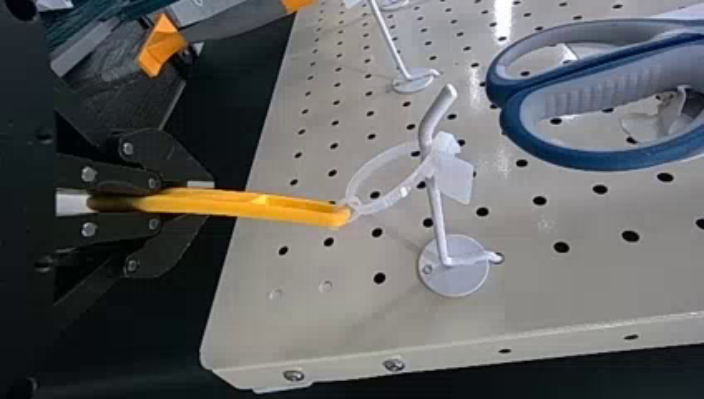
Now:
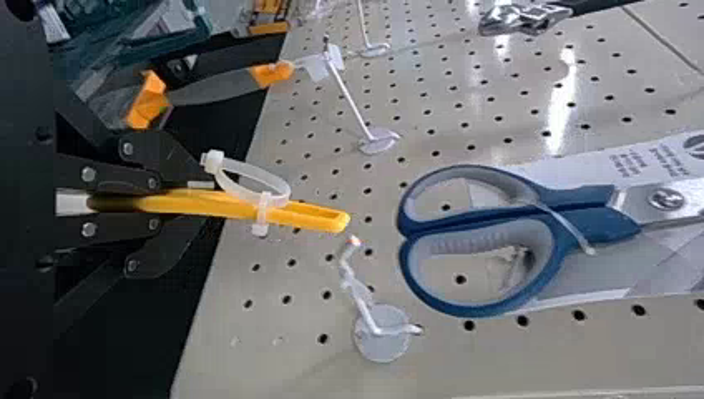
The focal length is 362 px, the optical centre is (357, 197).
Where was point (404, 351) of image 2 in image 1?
[483, 282]
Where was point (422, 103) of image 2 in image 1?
[460, 42]
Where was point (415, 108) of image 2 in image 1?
[453, 47]
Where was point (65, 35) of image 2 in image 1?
[69, 5]
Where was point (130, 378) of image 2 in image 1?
[150, 341]
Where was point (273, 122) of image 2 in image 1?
[293, 77]
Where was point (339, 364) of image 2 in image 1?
[404, 304]
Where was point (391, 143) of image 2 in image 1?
[430, 80]
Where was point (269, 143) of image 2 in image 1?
[291, 97]
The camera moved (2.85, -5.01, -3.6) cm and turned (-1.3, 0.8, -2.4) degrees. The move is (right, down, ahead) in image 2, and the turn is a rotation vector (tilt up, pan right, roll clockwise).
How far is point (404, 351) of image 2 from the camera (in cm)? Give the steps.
In image 1: (483, 282)
Lens distortion: small
With the camera's turn undone = (483, 282) rotated by (1.3, -0.8, 2.4) degrees = (473, 278)
Disparity in y = 278 − 351 = -73 px
Pixels from centre = 278 − 197 = 81 px
Depth = (focal length × move down − pixels from centre × move ahead) / disparity = (362 × (-5.01) − 81 × (-3.6)) / (-73) = (-1813.62 − (-291.6)) / (-73) = -1522.02 / (-73) = 20.8 cm
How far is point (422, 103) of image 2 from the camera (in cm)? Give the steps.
In image 1: (460, 42)
Lens distortion: small
With the camera's turn undone = (460, 42) rotated by (1.3, -0.8, 2.4) degrees = (462, 37)
Disparity in y = 37 − 103 = -66 px
Pixels from centre = 37 − 197 = -160 px
Depth = (focal length × move down − pixels from centre × move ahead) / disparity = (362 × (-5.01) − (-160) × (-3.6)) / (-66) = (-1813.62 − 576) / (-66) = -2389.62 / (-66) = 36.2 cm
